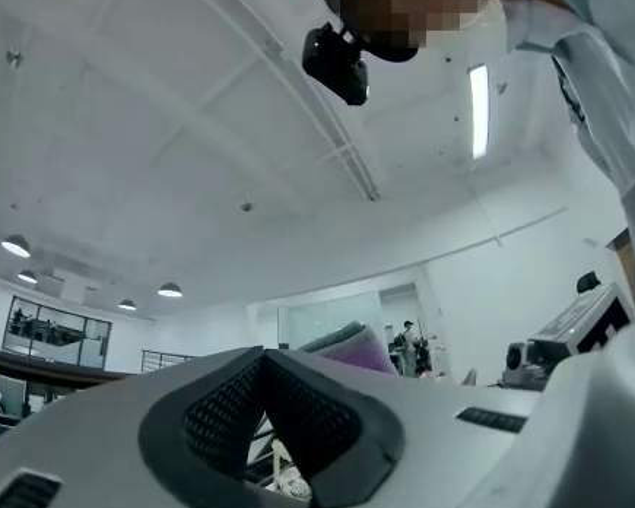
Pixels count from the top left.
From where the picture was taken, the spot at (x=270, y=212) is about 13.1 ft away.
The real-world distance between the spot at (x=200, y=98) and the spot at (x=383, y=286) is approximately 16.4 ft.
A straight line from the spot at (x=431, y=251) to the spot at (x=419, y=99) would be 6.6 ft long.
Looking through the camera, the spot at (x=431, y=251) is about 10.5 ft away.
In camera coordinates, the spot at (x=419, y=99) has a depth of 7.2 ft.
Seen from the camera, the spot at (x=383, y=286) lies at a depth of 17.1 ft.
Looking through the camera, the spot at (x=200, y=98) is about 6.1 ft away.
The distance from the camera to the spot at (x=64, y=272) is 10.5 ft.
